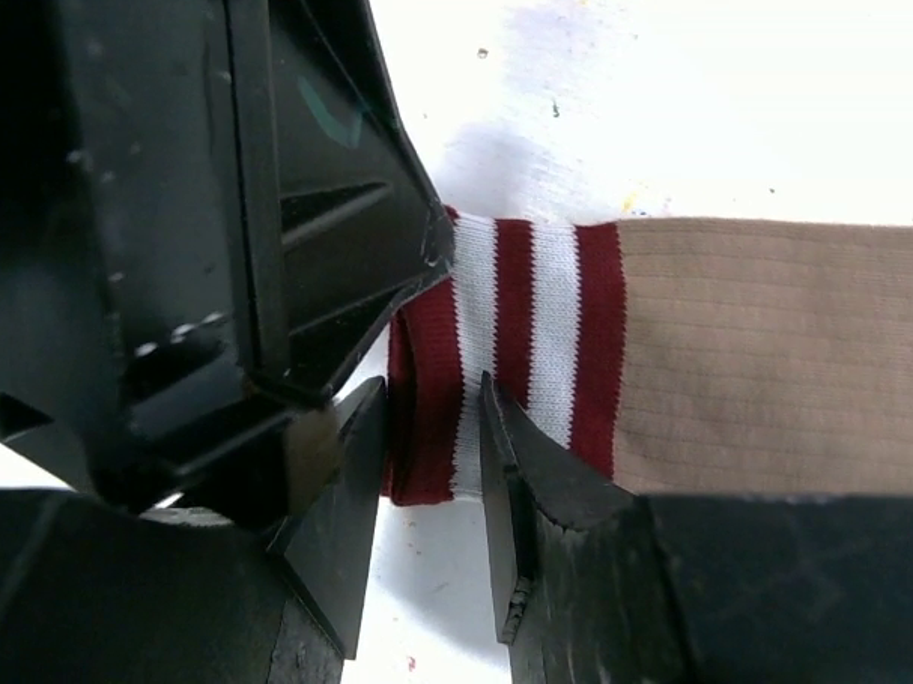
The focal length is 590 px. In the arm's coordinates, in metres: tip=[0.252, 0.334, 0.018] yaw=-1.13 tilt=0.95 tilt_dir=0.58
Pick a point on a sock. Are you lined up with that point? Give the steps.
Sock: at (697, 354)
Going straight down, the gripper lands at: (431, 393)
Error right in the image ≈ 0.066 m
Error up in the image ≈ 0.010 m
Image right, in the arm's axes = (cos(yaw), sin(yaw)) = (cos(-1.13), sin(-1.13)) = (0.427, -0.904)
Image up, in the arm's axes = (-sin(yaw), cos(yaw)) = (0.904, 0.427)
Move = error right × image right + error up × image up = 0.066 × (0.427, -0.904) + 0.010 × (0.904, 0.427) = (0.037, -0.055) m
Target = tip + move = (0.252, 0.334) + (0.037, -0.055) = (0.289, 0.279) m
Distance to move = √(0.037² + (-0.055)²) = 0.066 m
Lined up (within 0.02 m)? 0.066 ≥ 0.02, so no
